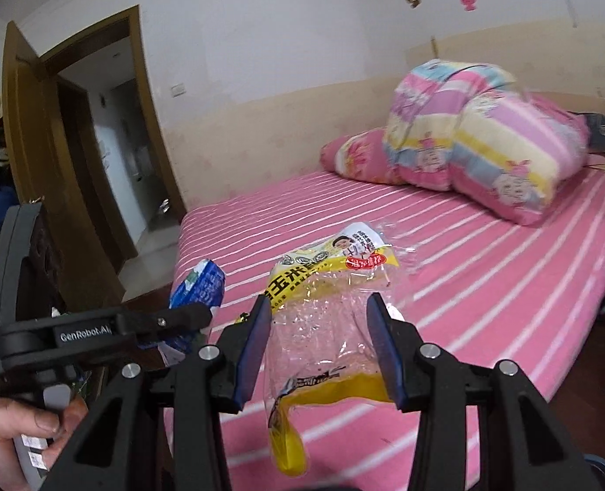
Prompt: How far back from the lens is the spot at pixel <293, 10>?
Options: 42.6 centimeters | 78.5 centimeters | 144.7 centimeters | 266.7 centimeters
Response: 144.7 centimeters

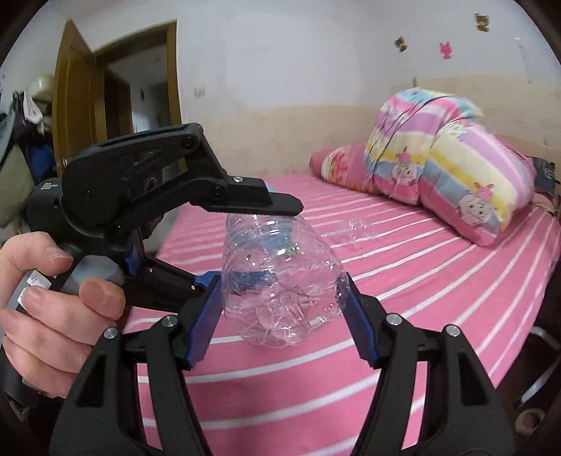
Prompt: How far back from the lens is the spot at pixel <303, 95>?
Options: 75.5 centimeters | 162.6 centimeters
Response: 162.6 centimeters

